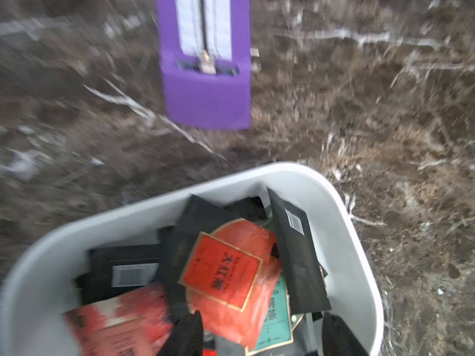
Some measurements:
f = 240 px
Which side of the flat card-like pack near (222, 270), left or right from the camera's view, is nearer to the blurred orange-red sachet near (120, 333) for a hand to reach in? Left
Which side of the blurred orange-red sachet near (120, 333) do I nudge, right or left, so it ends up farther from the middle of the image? Right
